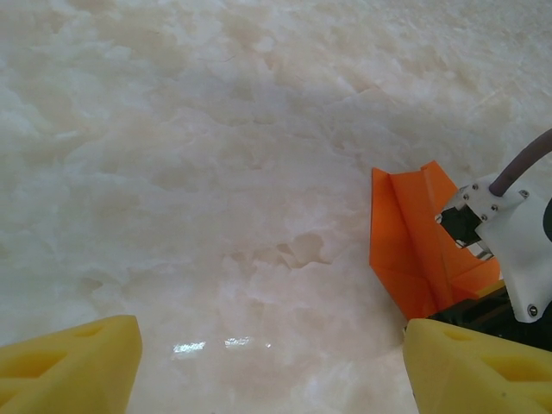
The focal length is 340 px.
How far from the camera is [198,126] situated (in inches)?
10.74

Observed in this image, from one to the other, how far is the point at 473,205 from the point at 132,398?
0.224 m

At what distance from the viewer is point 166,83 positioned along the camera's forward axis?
10.92 inches

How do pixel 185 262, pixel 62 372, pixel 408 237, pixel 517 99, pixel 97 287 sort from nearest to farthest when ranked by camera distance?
pixel 62 372 < pixel 97 287 < pixel 185 262 < pixel 408 237 < pixel 517 99

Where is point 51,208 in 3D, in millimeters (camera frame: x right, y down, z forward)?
(-142, -1, 218)

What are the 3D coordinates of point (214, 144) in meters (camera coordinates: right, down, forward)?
(-0.045, -0.052, 0.271)

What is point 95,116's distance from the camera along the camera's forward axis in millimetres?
248

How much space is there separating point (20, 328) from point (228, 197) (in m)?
0.151

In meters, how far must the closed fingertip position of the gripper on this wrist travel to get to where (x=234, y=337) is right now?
0.145

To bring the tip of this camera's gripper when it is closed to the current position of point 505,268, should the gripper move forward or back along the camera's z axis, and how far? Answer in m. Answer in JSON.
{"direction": "forward", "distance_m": 0.084}

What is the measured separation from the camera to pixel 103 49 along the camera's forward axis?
270 mm

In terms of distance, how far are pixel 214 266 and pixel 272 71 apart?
0.192 m

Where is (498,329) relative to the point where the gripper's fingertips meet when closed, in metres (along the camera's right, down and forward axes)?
(0.115, 0.027, 0.078)

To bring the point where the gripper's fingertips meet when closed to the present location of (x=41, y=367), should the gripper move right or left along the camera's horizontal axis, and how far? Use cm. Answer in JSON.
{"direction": "left", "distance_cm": 5.0}

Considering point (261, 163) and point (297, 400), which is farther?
point (261, 163)

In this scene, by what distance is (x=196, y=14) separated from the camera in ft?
1.028

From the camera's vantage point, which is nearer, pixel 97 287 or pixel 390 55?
pixel 97 287

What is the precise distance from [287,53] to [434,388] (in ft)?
1.056

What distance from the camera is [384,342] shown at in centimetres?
25.9

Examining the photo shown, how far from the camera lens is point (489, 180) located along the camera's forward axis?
0.190 m

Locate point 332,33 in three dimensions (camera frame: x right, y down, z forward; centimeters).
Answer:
(6.7, -19.2, 36.6)

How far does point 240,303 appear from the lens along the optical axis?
0.236 metres

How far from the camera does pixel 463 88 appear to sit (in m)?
0.407

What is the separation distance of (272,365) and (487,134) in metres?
0.356

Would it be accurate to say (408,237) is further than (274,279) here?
Yes

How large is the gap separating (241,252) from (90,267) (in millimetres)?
99

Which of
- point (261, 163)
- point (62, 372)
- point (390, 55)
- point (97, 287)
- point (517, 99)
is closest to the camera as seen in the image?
point (62, 372)
